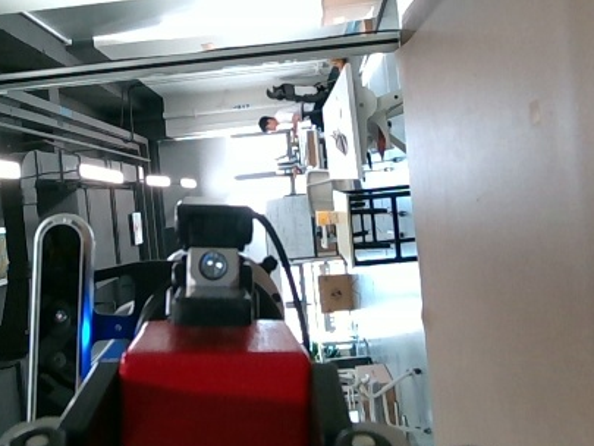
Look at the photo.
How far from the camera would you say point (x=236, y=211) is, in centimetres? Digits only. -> 20.3
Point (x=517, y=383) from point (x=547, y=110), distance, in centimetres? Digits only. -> 39.4
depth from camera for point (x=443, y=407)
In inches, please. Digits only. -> 50.5
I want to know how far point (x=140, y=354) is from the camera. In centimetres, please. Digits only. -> 14.7
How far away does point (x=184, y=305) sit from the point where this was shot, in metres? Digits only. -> 0.178
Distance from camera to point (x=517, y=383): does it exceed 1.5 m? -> no
